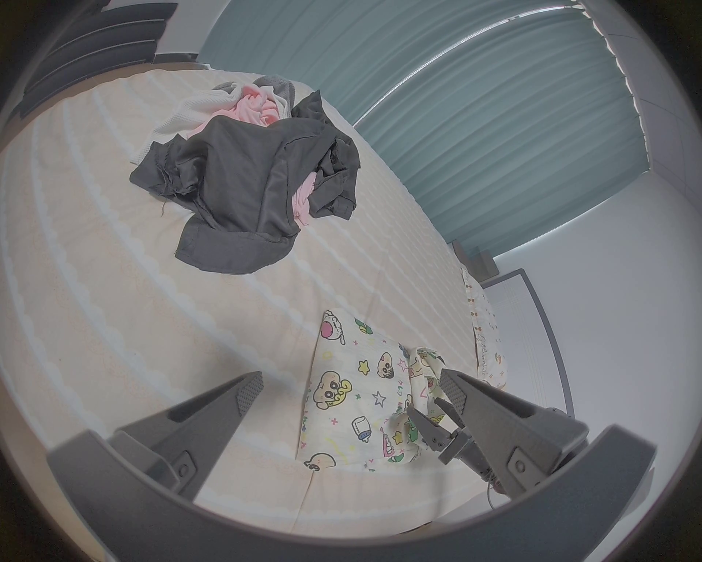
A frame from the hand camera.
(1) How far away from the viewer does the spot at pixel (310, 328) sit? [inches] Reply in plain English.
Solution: Looks like 10.1 inches.
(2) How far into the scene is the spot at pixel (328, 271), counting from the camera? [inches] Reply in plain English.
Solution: That's 12.8 inches.
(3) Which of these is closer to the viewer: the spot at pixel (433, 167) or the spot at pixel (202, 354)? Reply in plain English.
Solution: The spot at pixel (202, 354) is closer to the camera.
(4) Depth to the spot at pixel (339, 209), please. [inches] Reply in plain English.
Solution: Close to 16.2 inches.
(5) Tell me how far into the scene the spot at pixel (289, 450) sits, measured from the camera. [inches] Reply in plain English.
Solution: Looks like 6.4 inches.
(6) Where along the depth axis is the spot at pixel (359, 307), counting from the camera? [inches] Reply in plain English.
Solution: The depth is 13.5 inches.
